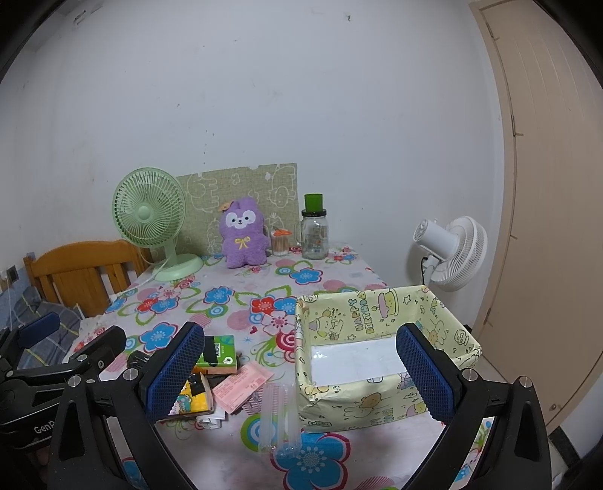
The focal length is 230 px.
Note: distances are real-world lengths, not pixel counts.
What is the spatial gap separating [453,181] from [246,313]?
945 mm

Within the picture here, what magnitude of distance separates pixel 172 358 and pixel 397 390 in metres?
0.185

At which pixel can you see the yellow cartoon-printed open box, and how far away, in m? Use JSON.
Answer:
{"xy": [381, 400], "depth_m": 0.170}

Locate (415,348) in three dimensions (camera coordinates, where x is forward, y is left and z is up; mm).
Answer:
(86, -50, -39)

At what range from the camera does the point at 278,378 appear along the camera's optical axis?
292mm

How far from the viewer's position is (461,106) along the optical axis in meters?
0.666

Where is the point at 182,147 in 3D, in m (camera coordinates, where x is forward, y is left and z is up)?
(0.631, 0.383, 0.364)

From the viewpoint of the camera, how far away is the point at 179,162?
0.647 meters

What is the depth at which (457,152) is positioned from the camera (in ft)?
2.450

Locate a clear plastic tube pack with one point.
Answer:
(277, 418)

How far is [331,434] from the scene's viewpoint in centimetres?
20.5

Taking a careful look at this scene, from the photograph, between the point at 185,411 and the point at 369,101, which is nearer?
the point at 185,411

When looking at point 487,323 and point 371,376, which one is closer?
point 371,376

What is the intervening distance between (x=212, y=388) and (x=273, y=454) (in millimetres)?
115

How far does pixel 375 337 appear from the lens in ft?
1.071

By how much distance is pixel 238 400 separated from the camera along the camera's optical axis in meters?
0.242

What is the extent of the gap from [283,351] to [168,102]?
81.8 centimetres

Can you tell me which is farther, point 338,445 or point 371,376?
point 371,376

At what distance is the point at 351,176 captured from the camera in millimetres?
746
